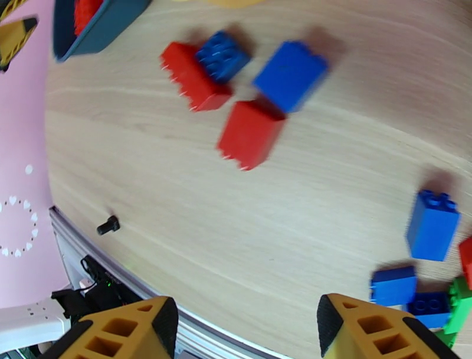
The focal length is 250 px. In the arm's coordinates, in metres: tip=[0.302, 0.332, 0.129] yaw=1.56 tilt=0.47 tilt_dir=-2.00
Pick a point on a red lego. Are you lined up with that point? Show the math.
Red lego: pixel (251, 131)
Spot straight below the gripper: (310, 208)
Offset right in the picture ≈ -0.037 m
Offset up in the picture ≈ 0.061 m
Picture right, in the arm's axes = (cos(yaw), sin(yaw)) = (cos(1.56), sin(1.56)) = (0.011, 1.000)
Picture up, in the arm's axes = (-sin(yaw), cos(yaw)) = (-1.000, 0.011)
Move = offset right · picture right + offset up · picture up = -0.037 · (0.011, 1.000) + 0.061 · (-1.000, 0.011) = (-0.061, -0.036) m
Goal = tip + move = (0.302, 0.332) + (-0.061, -0.036) = (0.241, 0.296) m
Length of the move = √((-0.061)² + (-0.036)²) = 0.071 m
Lined up (within 0.02 m)? 0.071 ≥ 0.02, so no
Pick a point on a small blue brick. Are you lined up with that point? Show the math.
Small blue brick: pixel (222, 58)
Spot straight below the gripper: (310, 208)
Offset right in the picture ≈ -0.064 m
Offset up in the picture ≈ 0.116 m
Picture right, in the arm's axes = (cos(yaw), sin(yaw)) = (cos(1.56), sin(1.56)) = (0.011, 1.000)
Picture up, in the arm's axes = (-sin(yaw), cos(yaw)) = (-1.000, 0.011)
Move = offset right · picture right + offset up · picture up = -0.064 · (0.011, 1.000) + 0.116 · (-1.000, 0.011) = (-0.117, -0.063) m
Goal = tip + move = (0.302, 0.332) + (-0.117, -0.063) = (0.185, 0.269) m
Length of the move = √((-0.117)² + (-0.063)²) = 0.133 m
Lined up (within 0.02 m)? 0.133 ≥ 0.02, so no
